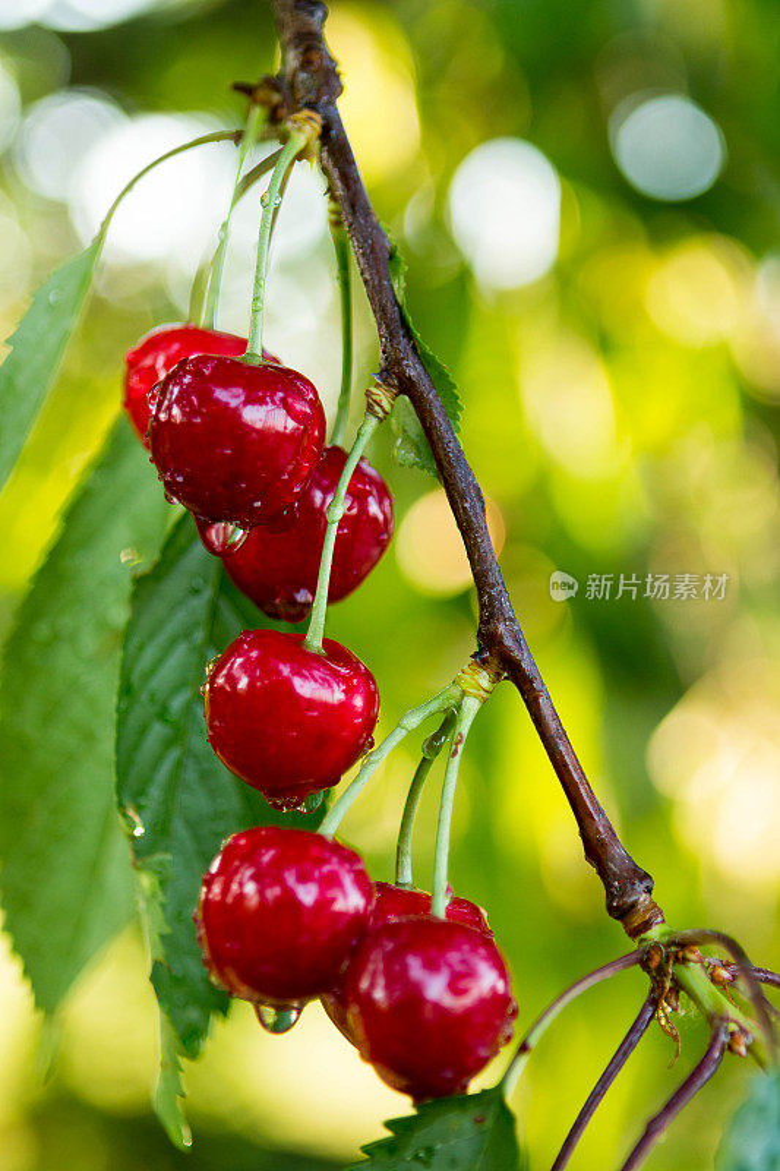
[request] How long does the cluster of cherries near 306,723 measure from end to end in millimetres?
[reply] The real-world length of the cluster of cherries near 306,723 comes to approximately 96 millimetres.
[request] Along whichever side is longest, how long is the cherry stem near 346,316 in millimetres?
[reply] The object referred to as the cherry stem near 346,316 is roughly 36 millimetres long.
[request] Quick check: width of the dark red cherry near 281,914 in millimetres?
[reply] The span of the dark red cherry near 281,914 from edge to edge is 21 millimetres.
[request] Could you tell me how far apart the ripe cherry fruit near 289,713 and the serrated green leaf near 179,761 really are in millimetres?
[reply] Straight-line distance, the ripe cherry fruit near 289,713 to the serrated green leaf near 179,761: 51 millimetres.
